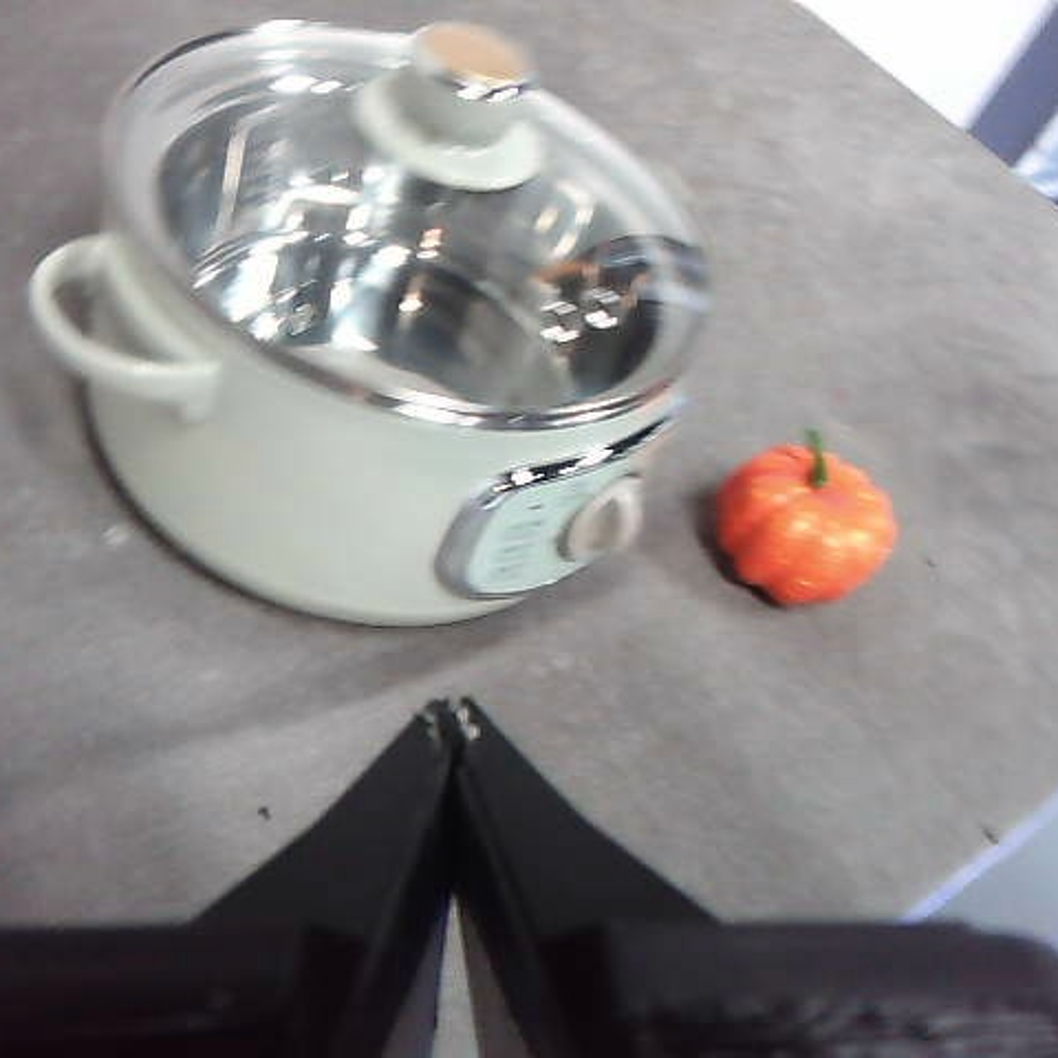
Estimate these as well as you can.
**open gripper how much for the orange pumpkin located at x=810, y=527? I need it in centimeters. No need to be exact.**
Approximately 8 centimeters.

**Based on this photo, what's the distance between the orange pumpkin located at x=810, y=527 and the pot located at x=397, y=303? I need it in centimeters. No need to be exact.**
It's about 23 centimeters.

